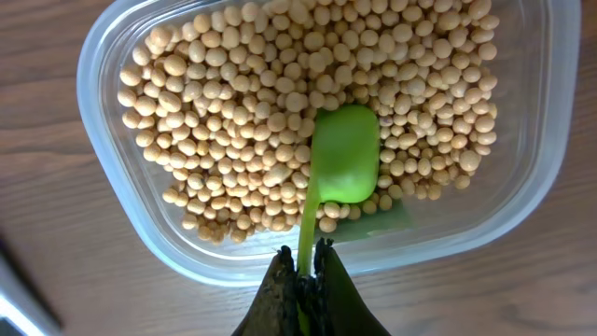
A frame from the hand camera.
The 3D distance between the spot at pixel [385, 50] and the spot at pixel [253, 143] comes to 6.0 cm.
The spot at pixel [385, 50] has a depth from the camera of 11.0 cm.
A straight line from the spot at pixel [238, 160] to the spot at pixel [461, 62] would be 9.2 cm long.
